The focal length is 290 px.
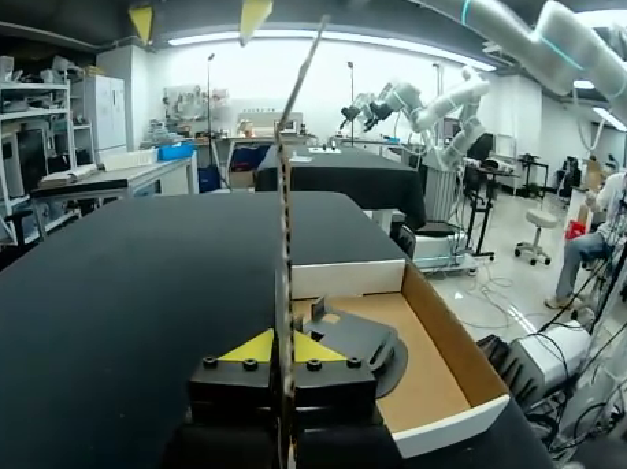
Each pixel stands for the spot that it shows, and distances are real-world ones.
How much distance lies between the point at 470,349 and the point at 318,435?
0.186 meters

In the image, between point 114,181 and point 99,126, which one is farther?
point 99,126

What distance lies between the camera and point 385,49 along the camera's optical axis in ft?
13.211

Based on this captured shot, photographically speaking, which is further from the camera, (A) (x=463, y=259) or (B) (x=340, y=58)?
(B) (x=340, y=58)

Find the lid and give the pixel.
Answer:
[285, 208]

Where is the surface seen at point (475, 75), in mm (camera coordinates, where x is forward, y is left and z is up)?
(1108, -831, 773)

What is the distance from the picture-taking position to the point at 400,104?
1330 mm

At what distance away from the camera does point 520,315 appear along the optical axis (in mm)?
1378

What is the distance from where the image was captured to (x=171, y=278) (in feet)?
1.112

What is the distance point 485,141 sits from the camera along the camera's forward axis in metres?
4.790

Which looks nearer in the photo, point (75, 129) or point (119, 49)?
point (75, 129)

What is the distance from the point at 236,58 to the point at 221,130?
1.263 m

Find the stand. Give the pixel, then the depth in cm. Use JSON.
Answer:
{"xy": [364, 345], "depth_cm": 23.0}

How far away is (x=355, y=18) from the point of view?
3478mm

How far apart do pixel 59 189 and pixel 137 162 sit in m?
0.561

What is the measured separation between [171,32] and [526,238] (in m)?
5.587

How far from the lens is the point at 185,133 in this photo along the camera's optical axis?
4.232m

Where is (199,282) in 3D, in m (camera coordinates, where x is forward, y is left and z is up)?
(0.337, 0.141, -0.061)

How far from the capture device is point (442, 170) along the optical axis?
1.796m
